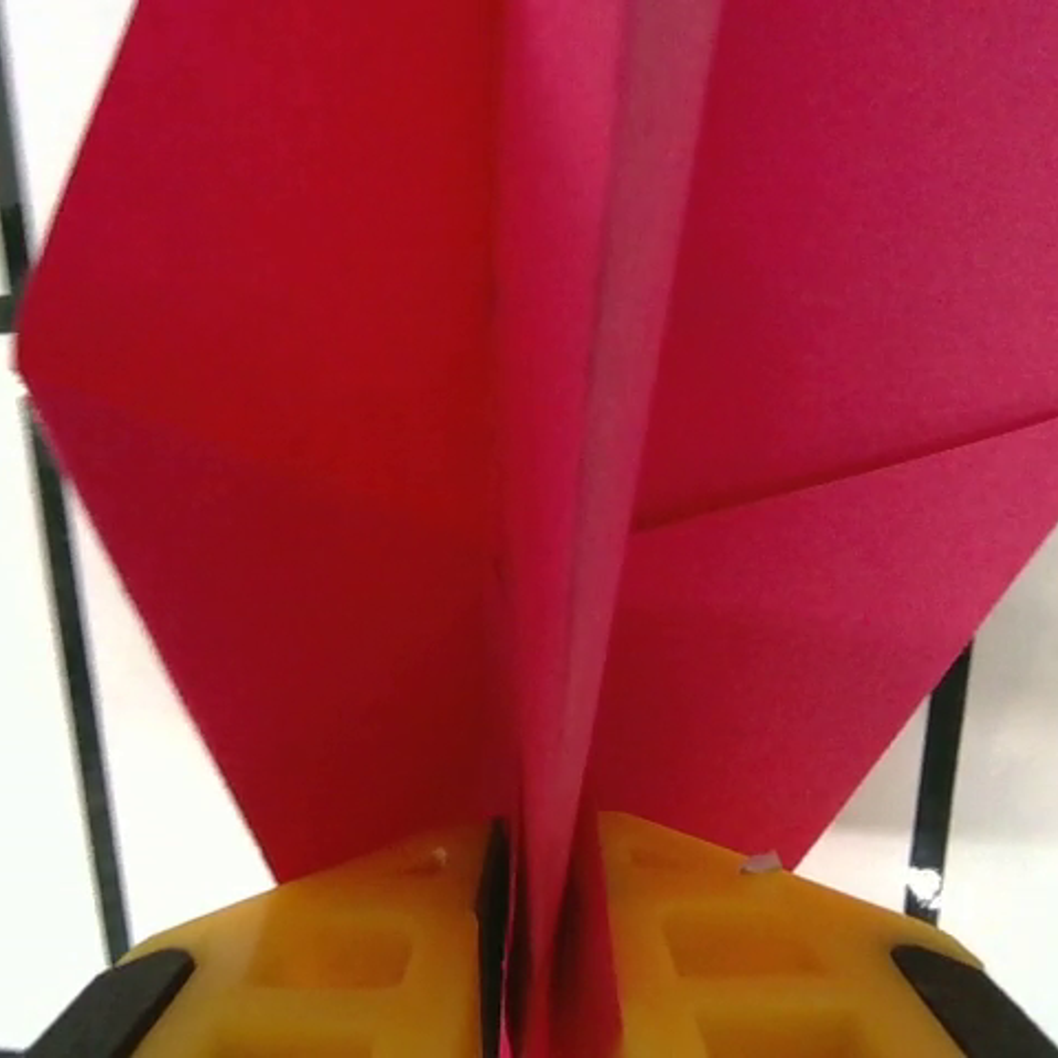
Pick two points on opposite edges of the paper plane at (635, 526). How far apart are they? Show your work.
Real size ~ 8.6 cm
Opposite edges: (98, 526), (1052, 526)
Size in pixels = 1052 - 98 = 954 px
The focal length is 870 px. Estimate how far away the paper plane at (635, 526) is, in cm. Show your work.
Distance from the camera = focal length * real size / size in pixels = 870 * 8.6 / 954 = 7.8 cm
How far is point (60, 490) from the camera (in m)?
0.098
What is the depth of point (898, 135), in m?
0.071
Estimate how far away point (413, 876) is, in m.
0.075
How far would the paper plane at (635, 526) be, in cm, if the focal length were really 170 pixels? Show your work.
Distance from the camera = focal length * real size / size in pixels = 170 * 8.6 / 954 = 1.5 cm
